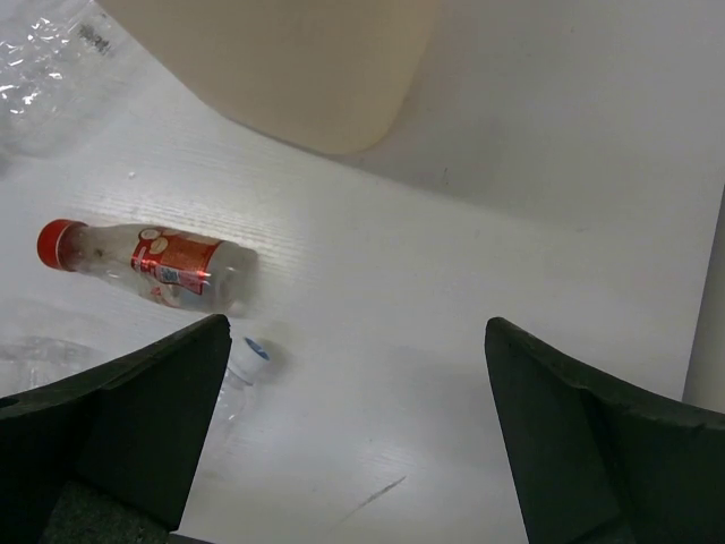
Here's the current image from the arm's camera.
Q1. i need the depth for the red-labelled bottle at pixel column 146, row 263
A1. 314 mm or so.

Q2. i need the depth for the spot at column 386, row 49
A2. 196 mm or so.

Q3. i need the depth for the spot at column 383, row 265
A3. 368 mm or so.

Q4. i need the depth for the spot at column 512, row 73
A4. 378 mm or so.

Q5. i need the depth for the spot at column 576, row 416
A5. 82 mm or so.

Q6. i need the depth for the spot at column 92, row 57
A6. 374 mm or so.

